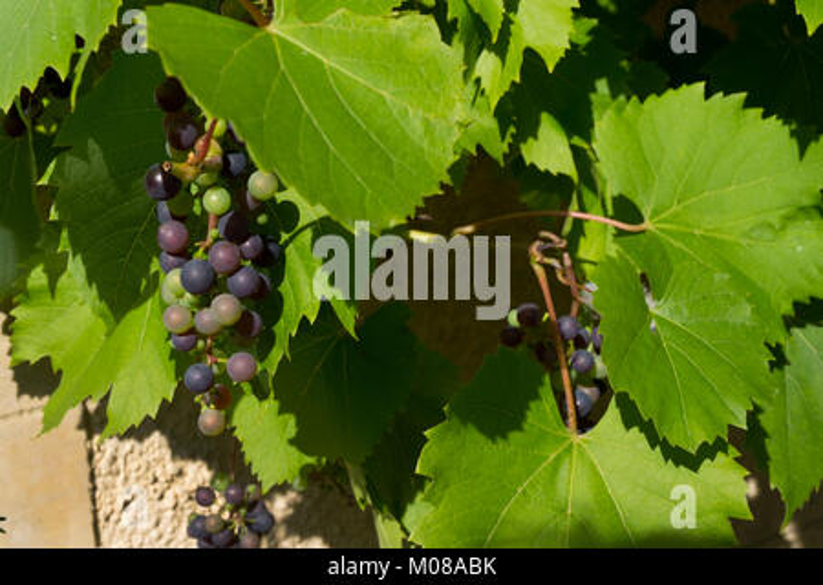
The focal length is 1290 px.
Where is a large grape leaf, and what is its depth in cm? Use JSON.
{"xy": [558, 474], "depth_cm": 57.7}
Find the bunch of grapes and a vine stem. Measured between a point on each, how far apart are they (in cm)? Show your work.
Bunch of grapes: at (218, 256), depth ≈ 48.3 cm
Vine stem: at (555, 335), depth ≈ 58.0 cm
Gap in the image plane ≈ 14.1 cm
Depth gap = 58.0 - 48.3 = 9.7 cm
Distance = √(gap in the image plane² + depth gap²) = √(14.1² + 9.7²) = 17.1 cm
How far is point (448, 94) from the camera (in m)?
0.462
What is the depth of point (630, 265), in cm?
55.6
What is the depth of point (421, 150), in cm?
45.4
